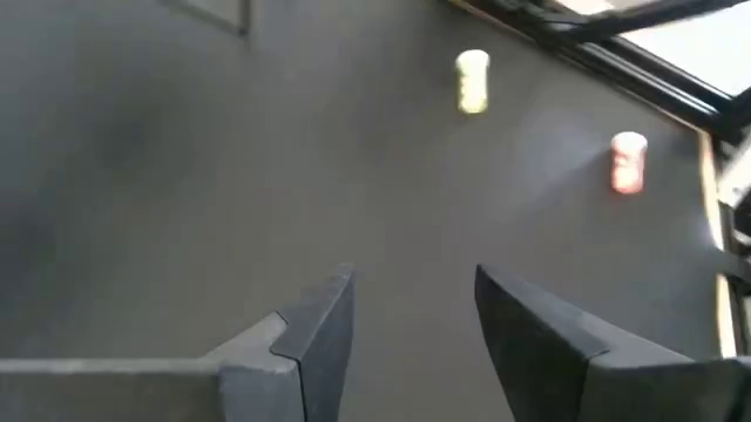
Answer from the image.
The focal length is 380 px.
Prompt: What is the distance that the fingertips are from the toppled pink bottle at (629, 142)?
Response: About 385 millimetres.

